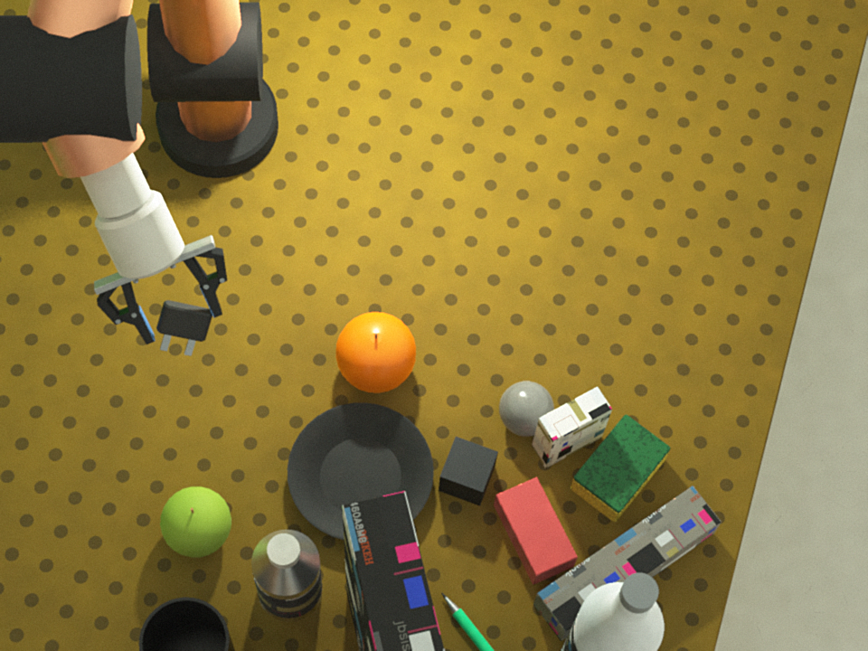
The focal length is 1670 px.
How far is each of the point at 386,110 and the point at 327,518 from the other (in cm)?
48.9

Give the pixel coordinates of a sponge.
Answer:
(619,467)

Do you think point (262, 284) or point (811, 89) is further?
point (811, 89)

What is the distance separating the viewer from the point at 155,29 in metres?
1.684

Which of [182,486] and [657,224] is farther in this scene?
[657,224]

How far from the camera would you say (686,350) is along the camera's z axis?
1.781 m

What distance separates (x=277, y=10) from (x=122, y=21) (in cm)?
63.2

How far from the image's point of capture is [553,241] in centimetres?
182.9

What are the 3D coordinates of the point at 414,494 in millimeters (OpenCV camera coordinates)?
(-20, 171, 1691)

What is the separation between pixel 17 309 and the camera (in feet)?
5.820

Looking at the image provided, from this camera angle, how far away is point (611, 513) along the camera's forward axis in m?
1.683

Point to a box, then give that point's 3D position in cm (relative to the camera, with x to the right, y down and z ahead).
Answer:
(629, 557), at (19.3, 22.9, 164.3)

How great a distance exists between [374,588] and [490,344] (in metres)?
0.467

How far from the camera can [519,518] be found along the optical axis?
166.2 cm

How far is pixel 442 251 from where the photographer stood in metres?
1.819

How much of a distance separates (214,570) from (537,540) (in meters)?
0.324

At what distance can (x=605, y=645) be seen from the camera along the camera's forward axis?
1.440 m

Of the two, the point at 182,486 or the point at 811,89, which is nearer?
the point at 182,486

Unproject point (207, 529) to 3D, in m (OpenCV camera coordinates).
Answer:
(-0.220, 0.198, 1.622)
